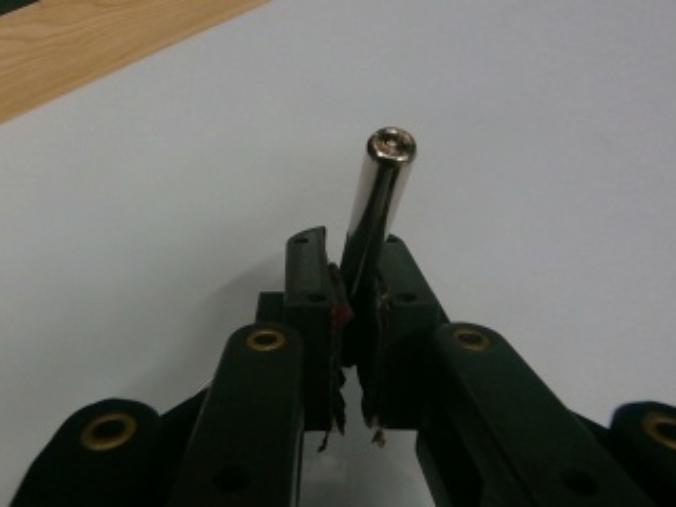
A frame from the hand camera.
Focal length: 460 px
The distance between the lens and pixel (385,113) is 15.4 centimetres.
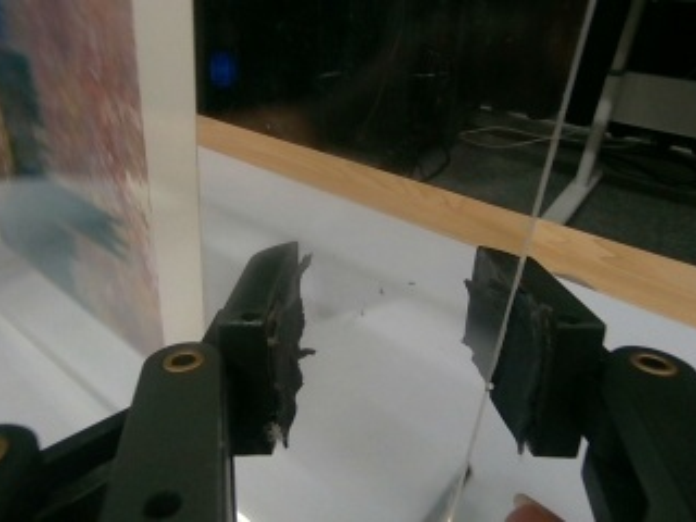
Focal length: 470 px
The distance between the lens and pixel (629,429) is 6.1 centimetres.
